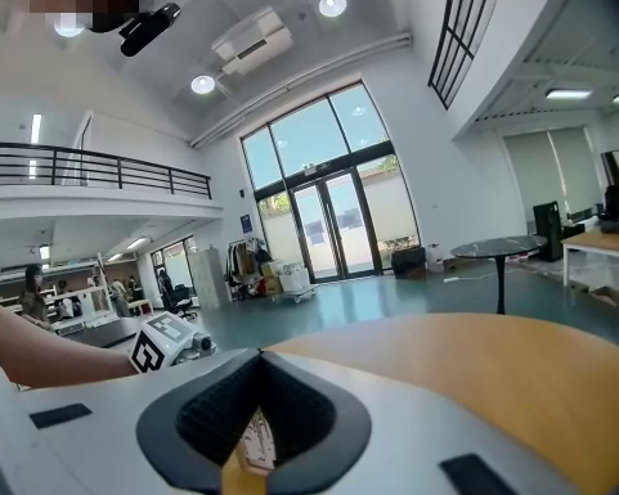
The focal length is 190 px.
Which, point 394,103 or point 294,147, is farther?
point 294,147

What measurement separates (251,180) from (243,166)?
1.395 feet

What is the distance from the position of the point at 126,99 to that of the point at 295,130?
412.4 cm

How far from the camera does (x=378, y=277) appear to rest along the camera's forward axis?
407.3 centimetres

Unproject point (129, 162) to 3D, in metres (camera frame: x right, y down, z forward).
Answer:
(-3.585, -1.855, 2.730)

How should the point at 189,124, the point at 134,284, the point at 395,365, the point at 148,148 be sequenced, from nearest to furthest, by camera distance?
the point at 395,365 → the point at 148,148 → the point at 189,124 → the point at 134,284

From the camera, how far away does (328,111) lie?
4110 mm

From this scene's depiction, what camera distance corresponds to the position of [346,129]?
13.324 feet

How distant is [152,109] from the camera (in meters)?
3.19

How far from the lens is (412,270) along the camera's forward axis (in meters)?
3.58

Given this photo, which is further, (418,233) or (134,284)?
(134,284)

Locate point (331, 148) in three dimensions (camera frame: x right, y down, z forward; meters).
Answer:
(0.555, -2.223, 4.208)

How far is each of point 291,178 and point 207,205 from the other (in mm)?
2233

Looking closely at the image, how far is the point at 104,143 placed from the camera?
2.26m

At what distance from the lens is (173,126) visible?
3846mm

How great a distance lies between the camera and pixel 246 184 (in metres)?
4.63

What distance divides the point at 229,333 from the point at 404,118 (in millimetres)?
5144

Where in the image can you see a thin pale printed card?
[258, 440]
